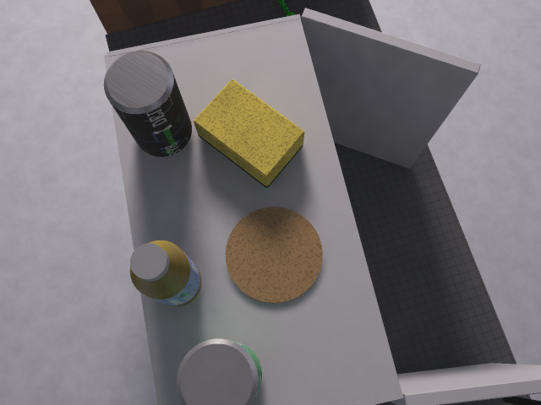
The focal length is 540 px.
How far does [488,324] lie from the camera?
89.0 centimetres

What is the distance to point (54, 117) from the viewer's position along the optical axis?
79.40 inches

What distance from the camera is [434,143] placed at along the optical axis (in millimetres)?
1973

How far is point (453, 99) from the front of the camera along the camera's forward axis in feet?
2.32

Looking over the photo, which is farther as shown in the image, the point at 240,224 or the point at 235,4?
the point at 235,4

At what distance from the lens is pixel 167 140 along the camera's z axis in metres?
0.57

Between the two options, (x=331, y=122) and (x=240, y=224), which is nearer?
(x=240, y=224)

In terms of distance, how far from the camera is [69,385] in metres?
1.76

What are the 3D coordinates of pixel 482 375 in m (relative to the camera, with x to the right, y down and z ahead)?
(0.261, 0.213, 0.663)

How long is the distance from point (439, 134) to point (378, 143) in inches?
45.90

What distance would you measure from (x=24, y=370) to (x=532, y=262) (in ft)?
5.74

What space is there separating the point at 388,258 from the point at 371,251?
0.102 ft

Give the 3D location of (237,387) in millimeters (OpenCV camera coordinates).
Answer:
(-27, 147, 427)

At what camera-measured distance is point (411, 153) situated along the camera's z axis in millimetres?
900

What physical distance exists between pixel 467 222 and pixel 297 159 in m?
1.45

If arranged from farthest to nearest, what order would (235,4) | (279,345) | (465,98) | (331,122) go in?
(465,98) → (235,4) → (331,122) → (279,345)

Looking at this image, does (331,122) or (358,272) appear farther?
(331,122)

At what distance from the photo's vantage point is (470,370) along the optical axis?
75.5cm

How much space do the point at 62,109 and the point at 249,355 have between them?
1828mm

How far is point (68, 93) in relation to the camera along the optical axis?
2.04 m

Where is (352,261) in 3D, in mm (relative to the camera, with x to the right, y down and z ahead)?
(87, 64, 576)

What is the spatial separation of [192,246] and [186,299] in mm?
66

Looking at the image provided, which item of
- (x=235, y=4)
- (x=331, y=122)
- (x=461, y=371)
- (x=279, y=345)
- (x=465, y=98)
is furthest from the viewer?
(x=465, y=98)
